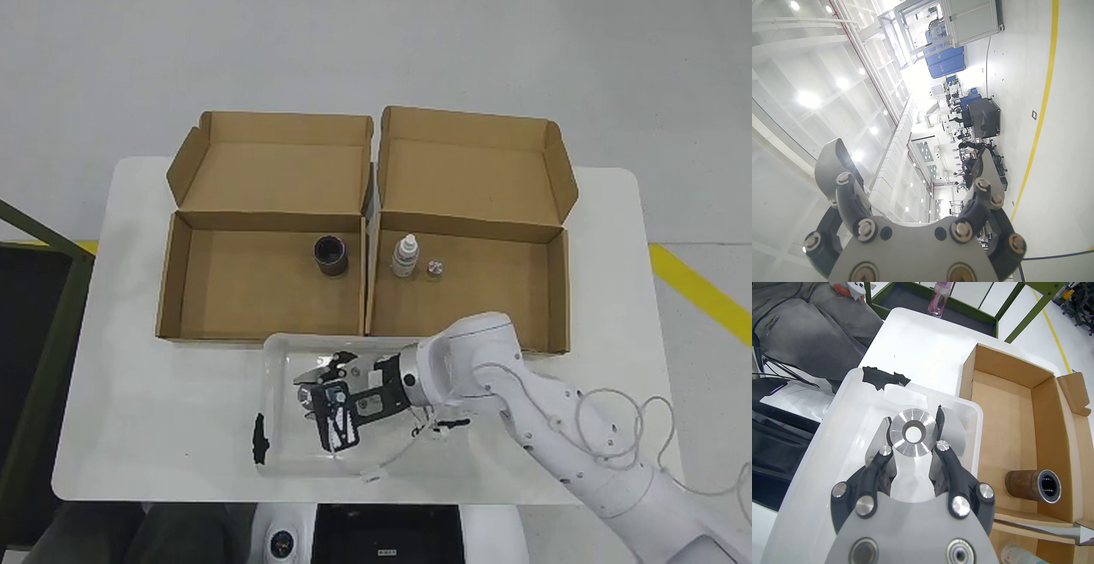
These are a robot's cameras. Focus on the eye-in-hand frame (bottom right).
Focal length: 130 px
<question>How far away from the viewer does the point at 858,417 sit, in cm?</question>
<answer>24.9 centimeters</answer>
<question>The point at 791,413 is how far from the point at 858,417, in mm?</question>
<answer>396 millimeters</answer>
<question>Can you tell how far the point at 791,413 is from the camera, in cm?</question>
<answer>44.5 centimeters</answer>
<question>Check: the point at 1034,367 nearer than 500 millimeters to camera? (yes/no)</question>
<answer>yes</answer>
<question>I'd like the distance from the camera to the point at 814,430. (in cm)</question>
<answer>53.0 centimeters</answer>
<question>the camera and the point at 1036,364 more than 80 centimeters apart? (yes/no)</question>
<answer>no</answer>
